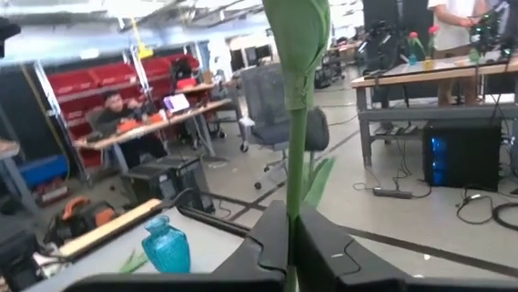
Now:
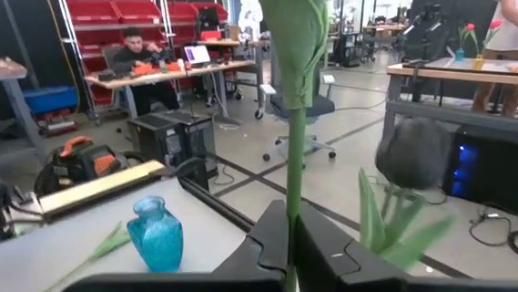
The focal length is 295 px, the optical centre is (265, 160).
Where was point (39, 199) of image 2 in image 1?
[59, 248]
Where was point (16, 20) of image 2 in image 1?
[1, 103]
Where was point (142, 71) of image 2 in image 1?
[127, 127]
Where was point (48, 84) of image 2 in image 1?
[37, 157]
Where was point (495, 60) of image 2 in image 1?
[444, 59]
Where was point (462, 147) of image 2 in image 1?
[432, 140]
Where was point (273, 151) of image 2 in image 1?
[263, 179]
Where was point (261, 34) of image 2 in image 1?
[233, 73]
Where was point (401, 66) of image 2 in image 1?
[362, 78]
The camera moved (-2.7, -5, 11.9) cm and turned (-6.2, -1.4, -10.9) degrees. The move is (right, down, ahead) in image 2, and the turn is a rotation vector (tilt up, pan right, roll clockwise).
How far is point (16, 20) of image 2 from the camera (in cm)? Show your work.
Same point in image 1: (1, 103)
Lens distortion: small
With the camera's turn undone = (1, 103) rotated by (6.2, 1.4, 10.9) degrees = (23, 21)
Parallax in x = 23 − 16 = 7 px, too small to triangulate
Depth by eye ≈ 328.7 cm
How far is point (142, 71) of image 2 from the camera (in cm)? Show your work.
Same point in image 1: (127, 127)
Lens distortion: small
With the camera's turn undone = (127, 127) rotated by (6.2, 1.4, 10.9) degrees = (144, 70)
Parallax in x = 144 − 142 = 2 px, too small to triangulate
Depth by eye ≈ 289.3 cm
